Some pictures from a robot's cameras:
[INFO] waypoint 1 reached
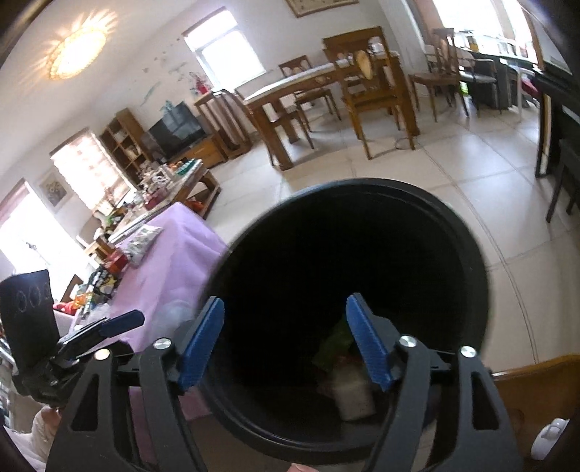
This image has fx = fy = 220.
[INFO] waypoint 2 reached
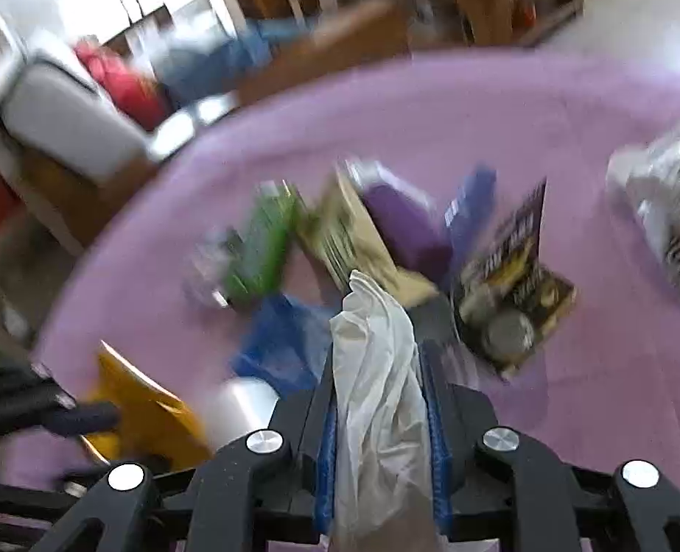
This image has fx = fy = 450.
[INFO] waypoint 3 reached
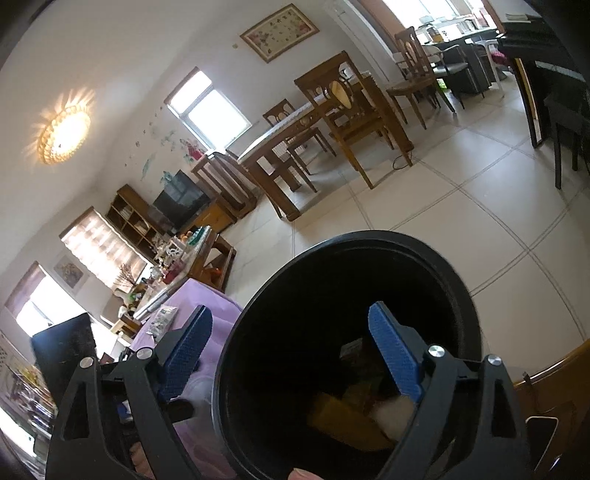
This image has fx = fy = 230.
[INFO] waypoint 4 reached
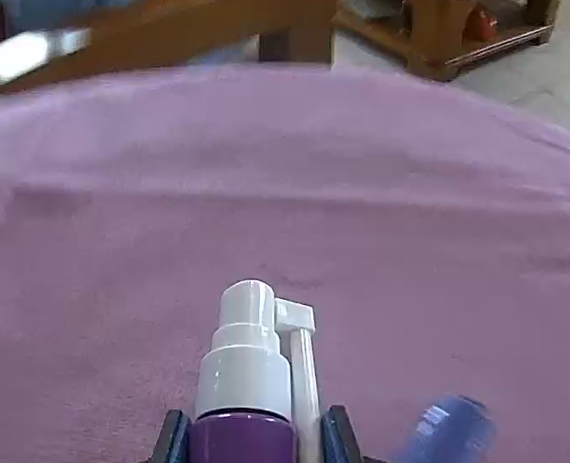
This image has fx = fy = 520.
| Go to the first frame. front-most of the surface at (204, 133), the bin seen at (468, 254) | the bin seen at (468, 254) |
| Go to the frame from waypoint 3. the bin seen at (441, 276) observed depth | 0.13 m |
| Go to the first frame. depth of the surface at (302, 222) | 0.27 m |
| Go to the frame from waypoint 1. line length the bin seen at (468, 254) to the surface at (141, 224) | 2.44 m |
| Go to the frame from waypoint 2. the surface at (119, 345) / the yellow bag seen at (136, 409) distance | 0.09 m |
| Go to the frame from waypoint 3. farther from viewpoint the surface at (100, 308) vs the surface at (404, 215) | the surface at (100, 308) |
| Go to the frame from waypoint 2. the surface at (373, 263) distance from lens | 0.21 m |
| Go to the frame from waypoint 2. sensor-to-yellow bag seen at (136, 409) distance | 0.21 m |
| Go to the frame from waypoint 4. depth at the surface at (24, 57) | 0.67 m |
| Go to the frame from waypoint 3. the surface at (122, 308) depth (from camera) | 2.81 m |
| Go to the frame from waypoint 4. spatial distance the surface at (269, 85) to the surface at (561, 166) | 0.14 m |
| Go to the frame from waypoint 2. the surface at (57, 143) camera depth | 0.75 m |
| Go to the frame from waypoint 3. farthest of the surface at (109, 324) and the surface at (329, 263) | the surface at (109, 324) |
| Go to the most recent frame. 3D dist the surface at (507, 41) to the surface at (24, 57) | 1.61 m |
